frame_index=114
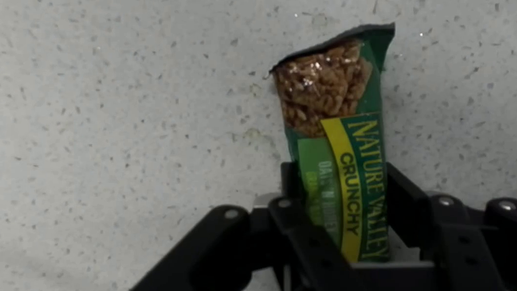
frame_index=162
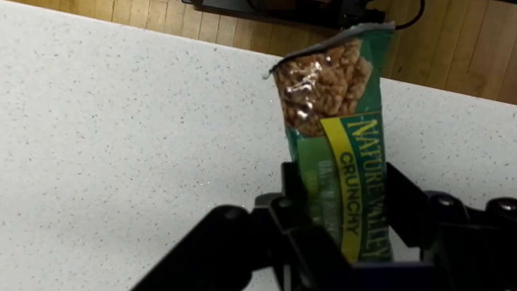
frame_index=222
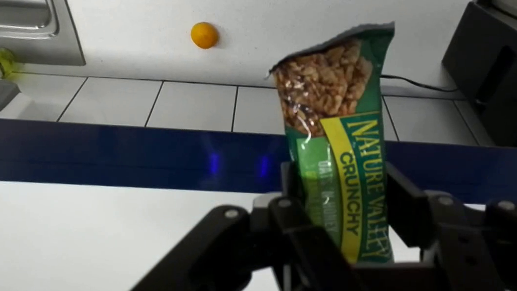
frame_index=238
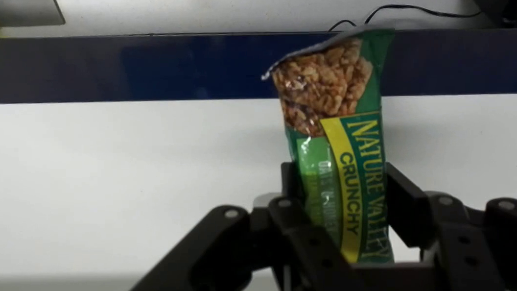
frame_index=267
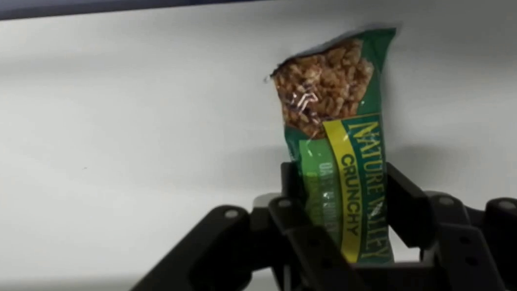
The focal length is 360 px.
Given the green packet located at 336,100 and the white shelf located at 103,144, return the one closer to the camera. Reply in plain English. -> The green packet, it seems.
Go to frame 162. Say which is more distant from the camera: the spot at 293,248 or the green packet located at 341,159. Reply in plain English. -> Looks like the green packet located at 341,159.
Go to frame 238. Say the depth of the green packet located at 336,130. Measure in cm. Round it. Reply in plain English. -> About 14 centimetres from the camera.
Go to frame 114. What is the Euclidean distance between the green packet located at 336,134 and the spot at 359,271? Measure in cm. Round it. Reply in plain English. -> About 6 centimetres.
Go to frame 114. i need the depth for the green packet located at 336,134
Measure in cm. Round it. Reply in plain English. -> Close to 14 centimetres.
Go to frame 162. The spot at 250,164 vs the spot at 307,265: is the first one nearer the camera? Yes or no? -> no
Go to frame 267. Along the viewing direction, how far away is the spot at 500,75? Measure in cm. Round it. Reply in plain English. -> I'd estimate 16 centimetres.
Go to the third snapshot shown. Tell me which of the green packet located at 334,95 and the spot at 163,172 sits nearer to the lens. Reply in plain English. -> Should be the green packet located at 334,95.
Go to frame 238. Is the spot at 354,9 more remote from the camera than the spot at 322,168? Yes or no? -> yes
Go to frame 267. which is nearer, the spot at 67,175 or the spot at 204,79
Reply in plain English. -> It looks like the spot at 204,79 is nearer.
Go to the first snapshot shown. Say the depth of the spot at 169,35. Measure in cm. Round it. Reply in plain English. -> About 17 centimetres.
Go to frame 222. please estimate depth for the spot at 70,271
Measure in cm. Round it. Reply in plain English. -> 38 centimetres from the camera.
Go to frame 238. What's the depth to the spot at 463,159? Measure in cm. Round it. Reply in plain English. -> 25 centimetres.
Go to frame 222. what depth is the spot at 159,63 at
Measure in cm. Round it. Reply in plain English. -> Approximately 95 centimetres.
